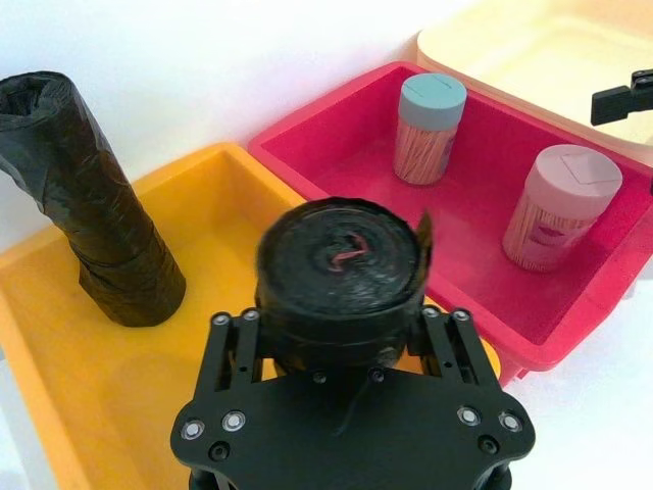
Q: Straight-line distance, the garbage bag at <342, 265> to point <249, 387>? No need to be exact. Use a full sentence.
A: The distance of the garbage bag at <342, 265> from point <249, 387> is about 4 centimeters.
Q: Identify the one closer to the camera: point <532, 84> or the garbage bag at <342, 265>. Use a full sentence.
A: Weighing point <532, 84> against the garbage bag at <342, 265> for camera distance, the nearer is the garbage bag at <342, 265>.
Q: Is it the case that point <249, 387> is closer to the camera than point <354, 29>?
A: yes
